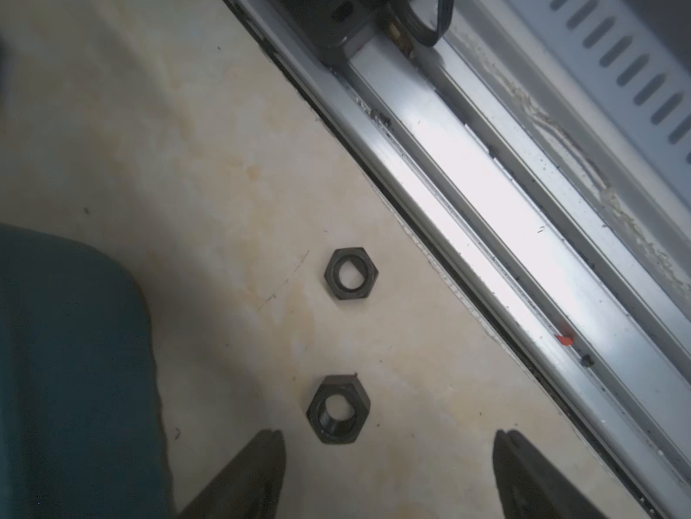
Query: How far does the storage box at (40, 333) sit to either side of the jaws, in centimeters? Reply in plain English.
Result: The side offset from the fingertips to the storage box at (40, 333) works out to 9.7 cm to the left.
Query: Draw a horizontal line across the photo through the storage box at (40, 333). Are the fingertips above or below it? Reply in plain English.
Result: The fingertips appear below the storage box at (40, 333) in the photo.
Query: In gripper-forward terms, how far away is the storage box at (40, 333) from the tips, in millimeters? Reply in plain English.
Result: Only counting the approach direction, the storage box at (40, 333) is forward of the fingertip plane by 5 mm.
